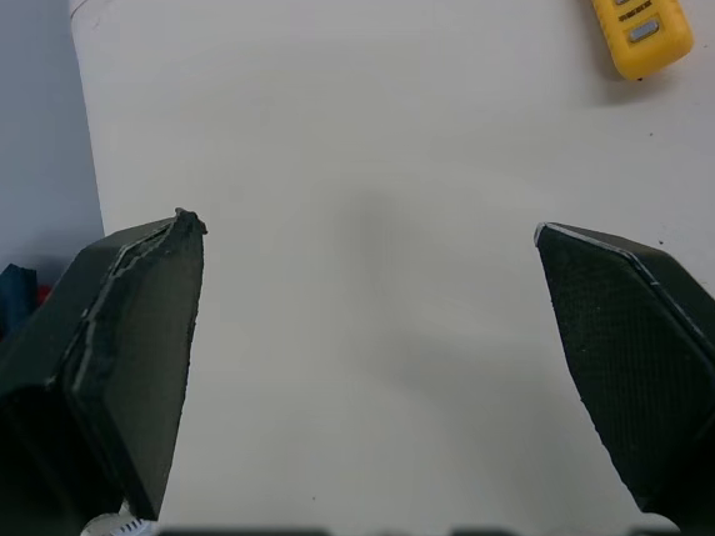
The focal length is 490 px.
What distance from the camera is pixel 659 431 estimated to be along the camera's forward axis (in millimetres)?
66

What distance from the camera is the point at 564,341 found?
0.093 m

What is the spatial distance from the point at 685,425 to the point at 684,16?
12.2 centimetres

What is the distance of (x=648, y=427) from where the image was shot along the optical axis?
2.70 inches

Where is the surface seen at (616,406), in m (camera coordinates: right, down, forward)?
(0.039, 0.021, 0.076)

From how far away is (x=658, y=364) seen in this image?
0.217 feet

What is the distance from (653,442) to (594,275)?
0.088 feet

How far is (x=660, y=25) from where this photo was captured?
0.440ft

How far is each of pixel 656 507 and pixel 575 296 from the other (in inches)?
1.36

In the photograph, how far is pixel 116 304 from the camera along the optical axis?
6.0 cm

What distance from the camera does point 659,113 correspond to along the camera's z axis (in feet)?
0.455

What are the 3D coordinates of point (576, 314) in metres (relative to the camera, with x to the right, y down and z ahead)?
(0.039, 0.008, 0.088)

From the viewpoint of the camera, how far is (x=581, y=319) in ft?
0.283

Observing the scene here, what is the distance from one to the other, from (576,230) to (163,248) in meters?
0.075

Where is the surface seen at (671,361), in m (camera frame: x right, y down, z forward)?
(0.040, 0.012, 0.064)

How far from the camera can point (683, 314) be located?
6.4 cm
